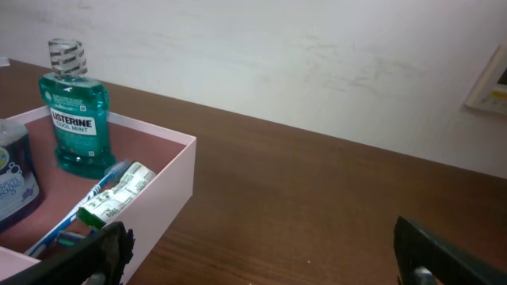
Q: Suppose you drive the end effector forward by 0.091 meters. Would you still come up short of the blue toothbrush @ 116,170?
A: Yes.
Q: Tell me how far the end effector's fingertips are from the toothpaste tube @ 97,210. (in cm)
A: 22.8 centimeters.
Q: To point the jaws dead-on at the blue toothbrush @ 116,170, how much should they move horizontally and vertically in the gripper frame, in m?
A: 0.176 meters left and 0.101 meters down.
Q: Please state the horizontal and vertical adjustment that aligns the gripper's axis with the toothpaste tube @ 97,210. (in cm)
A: 15.6 centimeters left and 10.0 centimeters down.
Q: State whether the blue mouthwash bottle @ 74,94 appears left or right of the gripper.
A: Left.
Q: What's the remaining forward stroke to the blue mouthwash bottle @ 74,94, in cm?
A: 21.1 centimeters.
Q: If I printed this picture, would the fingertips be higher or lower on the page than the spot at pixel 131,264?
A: Higher.
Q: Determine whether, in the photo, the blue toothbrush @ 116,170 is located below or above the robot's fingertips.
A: Above.
